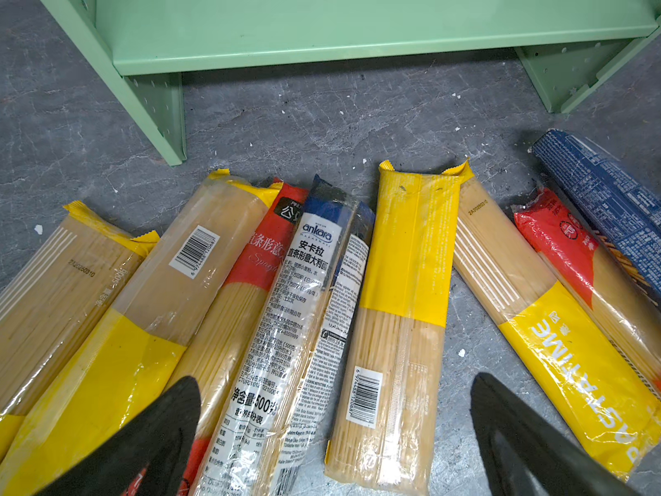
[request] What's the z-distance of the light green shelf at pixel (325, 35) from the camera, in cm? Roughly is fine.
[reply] 21 centimeters
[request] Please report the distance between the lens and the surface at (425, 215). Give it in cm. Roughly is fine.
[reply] 27 centimeters
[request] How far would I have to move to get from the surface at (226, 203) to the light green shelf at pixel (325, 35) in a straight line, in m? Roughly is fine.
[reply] 0.15 meters
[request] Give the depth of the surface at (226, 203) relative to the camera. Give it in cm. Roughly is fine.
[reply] 25 centimeters
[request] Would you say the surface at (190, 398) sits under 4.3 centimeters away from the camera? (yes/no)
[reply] No
